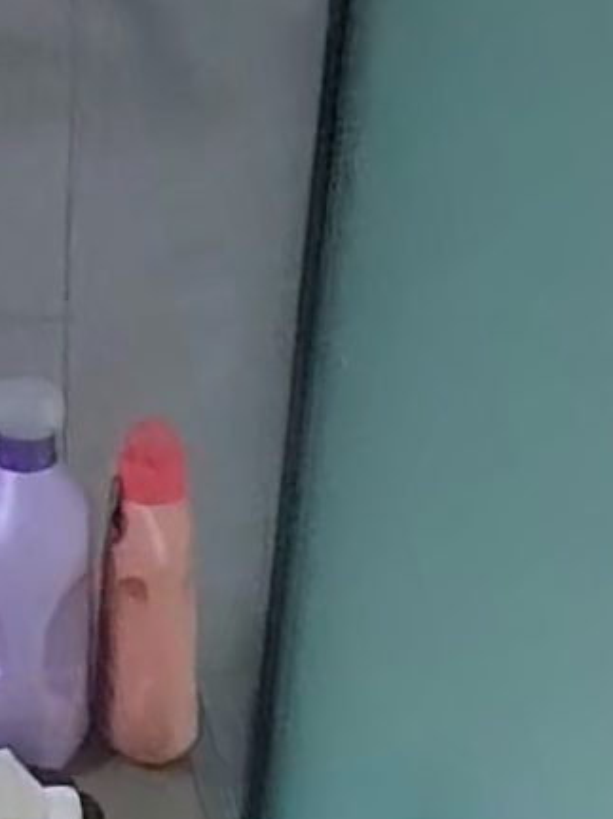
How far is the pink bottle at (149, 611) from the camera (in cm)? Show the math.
Edge pixels: (151, 417), (149, 766)
True size ~ 31.7 cm
Size in the image = sqrt((151 - 149)**2 + (766 - 417)**2) = 349 px
Focal length ~ 1300 px
Distance = focal length * true size / size in the image = 1300 * 31.7 / 349 = 118.1 cm
